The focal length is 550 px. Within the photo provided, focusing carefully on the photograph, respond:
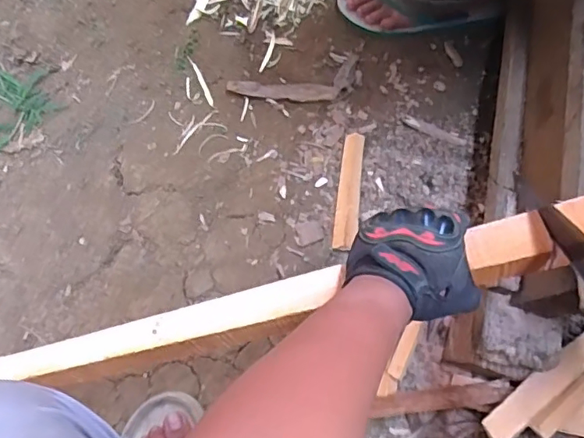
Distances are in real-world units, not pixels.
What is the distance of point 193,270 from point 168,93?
29.9 centimetres

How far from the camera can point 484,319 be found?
625 mm

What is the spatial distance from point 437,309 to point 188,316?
0.232 m

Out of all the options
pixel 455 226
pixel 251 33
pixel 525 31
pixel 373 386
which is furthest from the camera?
pixel 251 33

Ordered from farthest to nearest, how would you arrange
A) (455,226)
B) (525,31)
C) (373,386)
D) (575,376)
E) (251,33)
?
1. (251,33)
2. (525,31)
3. (575,376)
4. (455,226)
5. (373,386)

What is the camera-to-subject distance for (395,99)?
84.6 centimetres

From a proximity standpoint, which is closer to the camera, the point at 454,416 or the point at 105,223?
the point at 454,416

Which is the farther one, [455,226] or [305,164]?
[305,164]

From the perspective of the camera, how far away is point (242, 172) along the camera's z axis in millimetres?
824

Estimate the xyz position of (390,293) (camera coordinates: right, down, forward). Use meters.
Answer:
(0.073, 0.055, 0.407)

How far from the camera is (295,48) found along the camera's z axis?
34.81 inches

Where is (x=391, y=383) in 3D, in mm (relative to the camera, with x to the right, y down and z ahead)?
(126, 206, 686)

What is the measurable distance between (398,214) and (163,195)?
434mm

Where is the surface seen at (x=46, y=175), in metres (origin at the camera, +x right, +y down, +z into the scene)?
(-0.374, -0.066, 0.845)

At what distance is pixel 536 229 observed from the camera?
494mm

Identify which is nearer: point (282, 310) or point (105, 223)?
point (282, 310)

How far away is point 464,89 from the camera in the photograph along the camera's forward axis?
2.810 ft

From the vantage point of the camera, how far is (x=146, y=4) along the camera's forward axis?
0.922 m

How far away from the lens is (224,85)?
34.69 inches

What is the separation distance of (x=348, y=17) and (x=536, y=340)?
1.846ft

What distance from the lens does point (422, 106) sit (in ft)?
2.769

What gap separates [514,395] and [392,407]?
5.60 inches

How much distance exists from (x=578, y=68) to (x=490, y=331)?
1.039 feet
